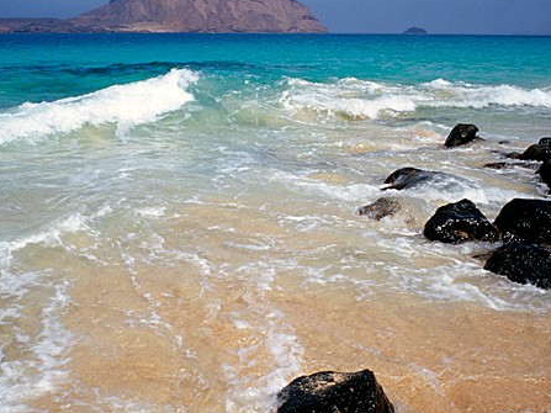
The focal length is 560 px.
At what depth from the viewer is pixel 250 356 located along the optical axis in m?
3.98

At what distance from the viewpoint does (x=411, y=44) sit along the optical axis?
72.2 meters

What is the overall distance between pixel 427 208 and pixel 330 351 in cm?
359

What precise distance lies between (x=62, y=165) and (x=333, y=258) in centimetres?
612

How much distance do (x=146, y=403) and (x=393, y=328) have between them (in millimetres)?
1941

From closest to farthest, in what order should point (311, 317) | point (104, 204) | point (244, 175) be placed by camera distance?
1. point (311, 317)
2. point (104, 204)
3. point (244, 175)

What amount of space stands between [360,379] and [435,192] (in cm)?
498

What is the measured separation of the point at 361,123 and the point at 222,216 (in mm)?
9562

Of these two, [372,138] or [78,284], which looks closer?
[78,284]

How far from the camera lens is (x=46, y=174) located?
9.13m

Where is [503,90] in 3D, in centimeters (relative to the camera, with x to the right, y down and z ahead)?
(864, -441, 2189)

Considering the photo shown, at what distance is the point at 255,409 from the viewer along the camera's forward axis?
11.1ft

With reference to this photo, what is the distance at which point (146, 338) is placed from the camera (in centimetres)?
420

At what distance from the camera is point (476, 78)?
27661 mm

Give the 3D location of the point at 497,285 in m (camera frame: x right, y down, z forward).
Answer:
(1.95, 0.69, 5.10)

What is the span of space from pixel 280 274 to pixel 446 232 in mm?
2036

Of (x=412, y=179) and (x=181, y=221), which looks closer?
(x=181, y=221)

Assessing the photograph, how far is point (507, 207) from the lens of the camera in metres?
6.52

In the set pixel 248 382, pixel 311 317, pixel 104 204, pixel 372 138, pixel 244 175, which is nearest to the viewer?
pixel 248 382

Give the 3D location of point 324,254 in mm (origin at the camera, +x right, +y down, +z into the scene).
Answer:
(498, 489, 5802)

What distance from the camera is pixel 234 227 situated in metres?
6.62

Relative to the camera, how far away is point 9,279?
5.16 m

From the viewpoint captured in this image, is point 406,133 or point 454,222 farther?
point 406,133
